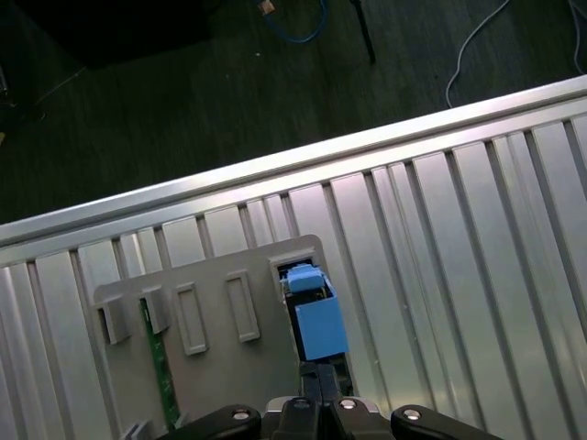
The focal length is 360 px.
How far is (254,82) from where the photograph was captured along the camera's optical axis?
1.177 metres

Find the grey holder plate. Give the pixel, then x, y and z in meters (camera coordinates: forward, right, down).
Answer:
(212, 269), at (0.320, -0.072, 0.040)

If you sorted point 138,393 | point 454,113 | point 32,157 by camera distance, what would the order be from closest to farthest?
point 138,393
point 454,113
point 32,157

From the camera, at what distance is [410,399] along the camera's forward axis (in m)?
0.325

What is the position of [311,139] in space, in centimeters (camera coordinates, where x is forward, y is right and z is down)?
(116.6, 5.6, -27.3)

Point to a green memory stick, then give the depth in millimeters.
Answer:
(163, 368), 302 millimeters

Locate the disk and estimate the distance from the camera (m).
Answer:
(311,321), 0.170 m

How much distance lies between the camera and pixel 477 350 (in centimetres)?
32.9

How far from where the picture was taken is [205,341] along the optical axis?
309 millimetres

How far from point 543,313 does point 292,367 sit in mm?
237

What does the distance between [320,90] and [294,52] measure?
153 mm

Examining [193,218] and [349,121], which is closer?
[193,218]

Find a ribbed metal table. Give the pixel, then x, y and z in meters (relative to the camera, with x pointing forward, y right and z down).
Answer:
(440,230), at (0.334, 0.136, 0.005)

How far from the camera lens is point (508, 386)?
328 mm

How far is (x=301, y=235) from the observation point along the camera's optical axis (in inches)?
13.04

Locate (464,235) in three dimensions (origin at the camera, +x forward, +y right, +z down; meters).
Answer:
(0.334, 0.158, 0.010)

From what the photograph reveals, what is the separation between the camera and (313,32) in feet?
3.928

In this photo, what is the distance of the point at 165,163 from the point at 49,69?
489mm

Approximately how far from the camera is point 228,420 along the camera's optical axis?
0.100m

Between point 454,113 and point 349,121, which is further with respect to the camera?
point 349,121

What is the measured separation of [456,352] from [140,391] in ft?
0.930
